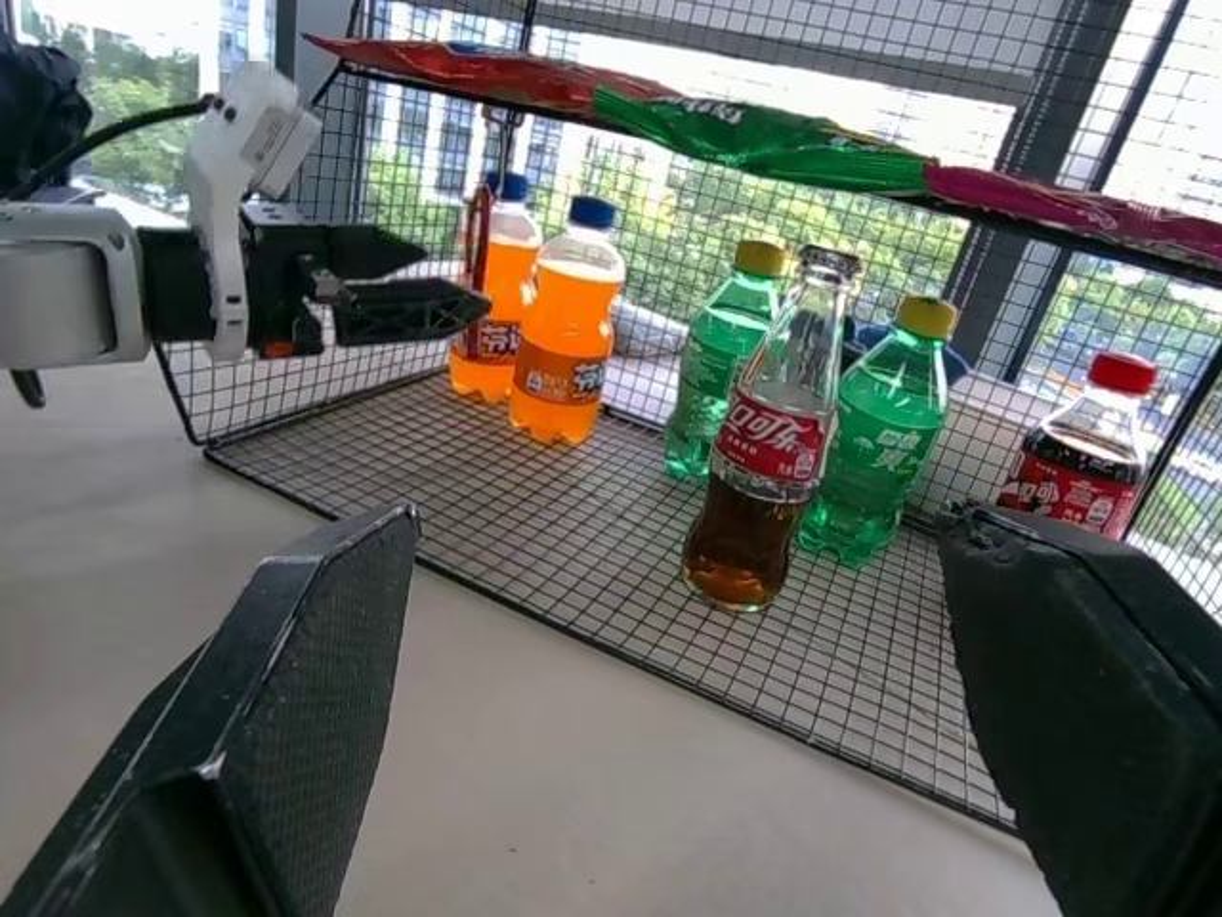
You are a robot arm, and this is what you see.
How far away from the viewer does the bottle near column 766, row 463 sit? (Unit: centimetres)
Approximately 34.3 cm
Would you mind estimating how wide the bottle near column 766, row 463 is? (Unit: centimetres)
Approximately 4.5 cm
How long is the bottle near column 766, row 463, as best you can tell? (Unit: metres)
Approximately 0.176 m
